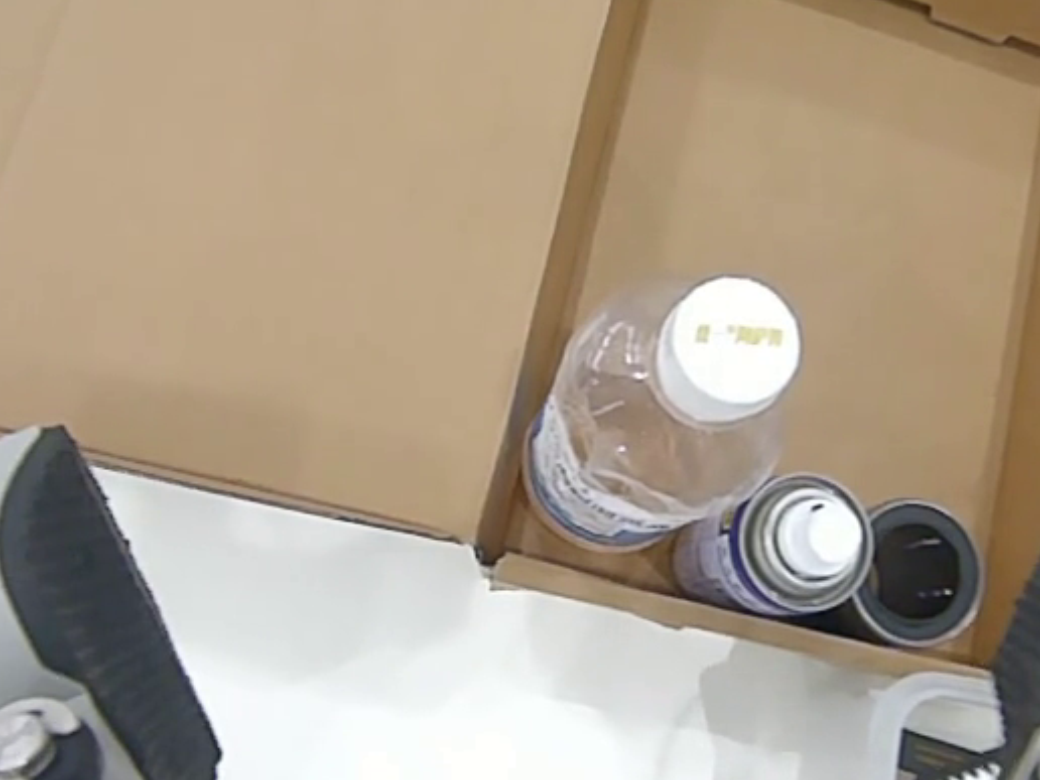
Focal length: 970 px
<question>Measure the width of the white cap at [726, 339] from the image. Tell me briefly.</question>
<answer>Roughly 0.031 m.</answer>
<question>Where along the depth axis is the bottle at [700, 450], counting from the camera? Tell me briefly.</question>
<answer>It's roughly 0.252 m from the lens.</answer>
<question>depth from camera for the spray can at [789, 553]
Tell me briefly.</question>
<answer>0.300 m from the camera.</answer>
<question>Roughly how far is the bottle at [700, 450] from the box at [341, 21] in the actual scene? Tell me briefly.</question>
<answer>0.228 m or so.</answer>
